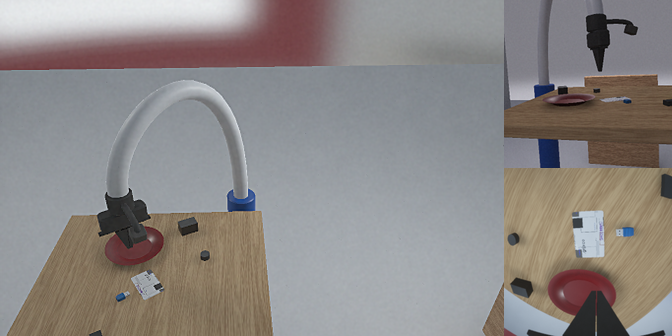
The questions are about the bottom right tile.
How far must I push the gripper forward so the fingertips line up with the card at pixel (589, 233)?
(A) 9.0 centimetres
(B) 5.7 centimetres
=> A
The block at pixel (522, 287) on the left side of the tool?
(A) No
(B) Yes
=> B
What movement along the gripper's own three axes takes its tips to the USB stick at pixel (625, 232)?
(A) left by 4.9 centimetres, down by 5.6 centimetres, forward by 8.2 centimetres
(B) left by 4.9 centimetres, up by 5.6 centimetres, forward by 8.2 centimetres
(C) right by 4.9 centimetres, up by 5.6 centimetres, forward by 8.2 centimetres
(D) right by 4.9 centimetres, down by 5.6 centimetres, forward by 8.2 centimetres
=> C
